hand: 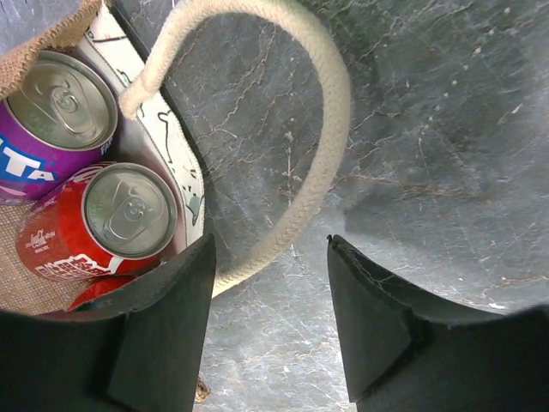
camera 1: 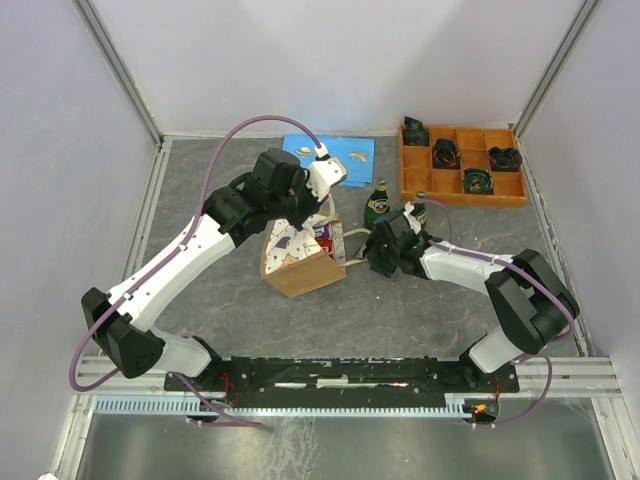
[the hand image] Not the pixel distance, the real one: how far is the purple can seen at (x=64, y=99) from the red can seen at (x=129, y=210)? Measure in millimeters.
66 millimeters
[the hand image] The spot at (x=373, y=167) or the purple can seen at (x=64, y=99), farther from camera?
The purple can seen at (x=64, y=99)
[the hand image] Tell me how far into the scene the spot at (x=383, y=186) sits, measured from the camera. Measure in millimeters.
138 millimeters
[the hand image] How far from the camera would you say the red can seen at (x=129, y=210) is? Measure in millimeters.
180 millimeters
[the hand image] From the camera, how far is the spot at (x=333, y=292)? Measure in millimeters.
136 millimeters
